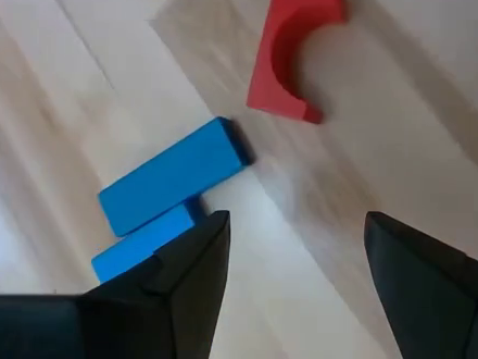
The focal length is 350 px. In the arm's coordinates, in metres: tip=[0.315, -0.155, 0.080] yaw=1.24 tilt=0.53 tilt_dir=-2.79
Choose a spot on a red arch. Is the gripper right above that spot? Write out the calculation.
Red arch: pixel (292, 48)
Where the gripper would land: (339, 211)
Error right in the image ≈ -0.020 m
Error up in the image ≈ 0.082 m
Image right, in the arm's axes = (cos(yaw), sin(yaw)) = (cos(1.24), sin(1.24)) = (0.325, 0.946)
Image up, in the arm's axes = (-sin(yaw), cos(yaw)) = (-0.946, 0.325)
Move = error right · image right + error up · image up = -0.020 · (0.325, 0.946) + 0.082 · (-0.946, 0.325) = (-0.084, 0.008) m
Goal = tip + move = (0.315, -0.155) + (-0.084, 0.008) = (0.231, -0.147) m
Length of the move = √((-0.084)² + 0.008²) = 0.084 m
Lined up (within 0.02 m)? 0.084 ≥ 0.02, so no
